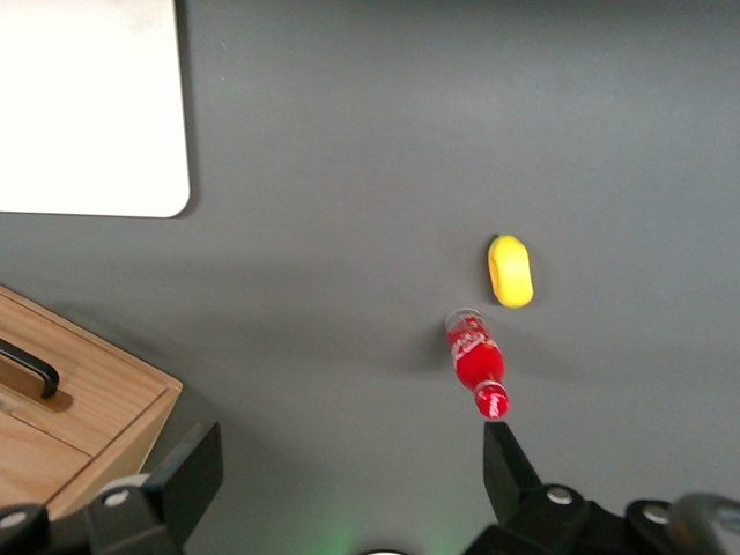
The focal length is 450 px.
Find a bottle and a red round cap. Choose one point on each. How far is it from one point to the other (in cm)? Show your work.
Bottle: at (476, 355), depth ≈ 44.4 cm
Red round cap: at (491, 399), depth ≈ 38.9 cm
Offset across the image ≈ 2.9 cm
Depth offset = 44.4 - 38.9 = 5.5 cm
Distance = √(offset across the image² + depth offset²) = √(2.9² + 5.5²) = 6.2 cm
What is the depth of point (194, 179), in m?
0.525
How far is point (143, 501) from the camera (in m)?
0.104
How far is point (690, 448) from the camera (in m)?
0.603
